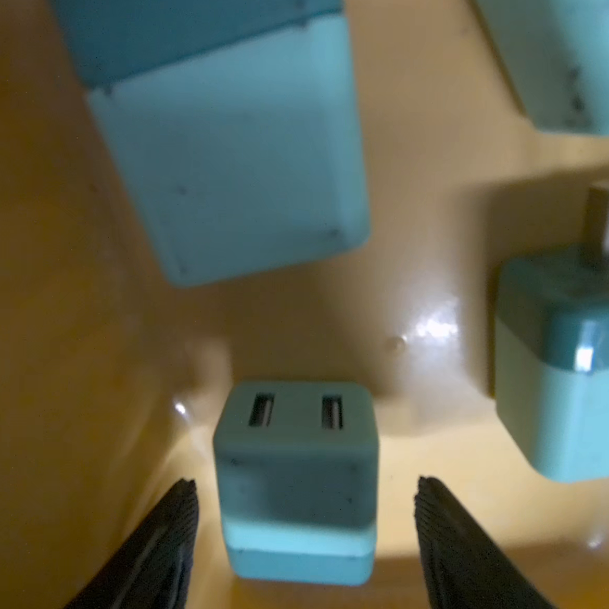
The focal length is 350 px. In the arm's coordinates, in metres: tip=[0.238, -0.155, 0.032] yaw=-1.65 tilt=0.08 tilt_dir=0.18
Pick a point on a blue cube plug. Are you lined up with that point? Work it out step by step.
Blue cube plug: at (297, 435)
Spot straight below the gripper: (304, 495)
Error right in the picture ≈ -0.002 m
Error up in the picture ≈ 0.023 m
Picture right, in the arm's axes = (cos(yaw), sin(yaw)) = (cos(-1.65), sin(-1.65)) = (-0.079, -0.997)
Picture up, in the arm's axes = (-sin(yaw), cos(yaw)) = (0.997, -0.079)
Move = error right × picture right + error up × picture up = -0.002 × (-0.079, -0.997) + 0.023 × (0.997, -0.079) = (0.023, 0.000) m
Target = tip + move = (0.238, -0.155) + (0.023, 0.000) = (0.261, -0.155) m
Length of the move = √(0.023² + 0.000²) = 0.023 m
Lined up (within 0.02 m)? 0.023 ≥ 0.02, so no
